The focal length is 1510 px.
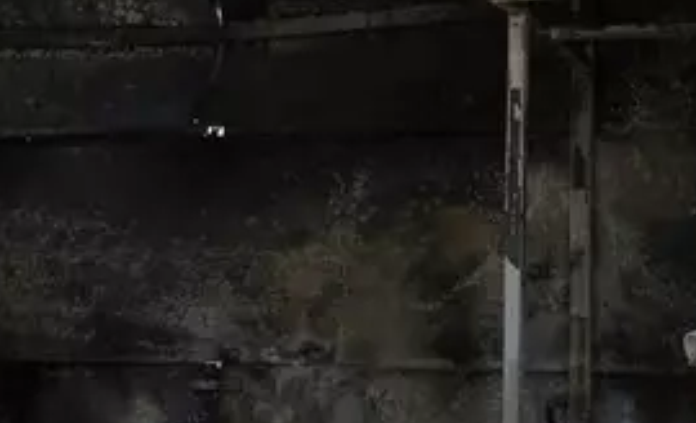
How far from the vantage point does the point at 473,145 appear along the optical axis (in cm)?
580

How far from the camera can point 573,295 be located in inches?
217

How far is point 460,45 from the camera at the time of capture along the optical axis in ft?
19.1

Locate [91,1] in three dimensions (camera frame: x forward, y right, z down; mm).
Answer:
(6424, -1087, -890)

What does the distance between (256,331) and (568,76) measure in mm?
1576

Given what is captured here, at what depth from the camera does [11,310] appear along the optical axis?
20.8ft

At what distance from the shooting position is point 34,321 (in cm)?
633

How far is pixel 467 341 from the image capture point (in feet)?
18.8

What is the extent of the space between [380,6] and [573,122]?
95 centimetres

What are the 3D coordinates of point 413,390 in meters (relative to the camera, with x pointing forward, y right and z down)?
(5.82, 0.25, 0.69)

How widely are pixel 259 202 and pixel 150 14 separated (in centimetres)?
93

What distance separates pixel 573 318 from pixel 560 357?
0.59ft

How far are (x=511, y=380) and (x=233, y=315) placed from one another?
197cm

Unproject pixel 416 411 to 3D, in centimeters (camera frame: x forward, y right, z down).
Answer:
(581, 26, 77)

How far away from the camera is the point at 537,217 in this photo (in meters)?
5.66

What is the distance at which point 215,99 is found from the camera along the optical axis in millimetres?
6139

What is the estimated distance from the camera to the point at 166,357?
615cm

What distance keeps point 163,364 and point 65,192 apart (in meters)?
0.86
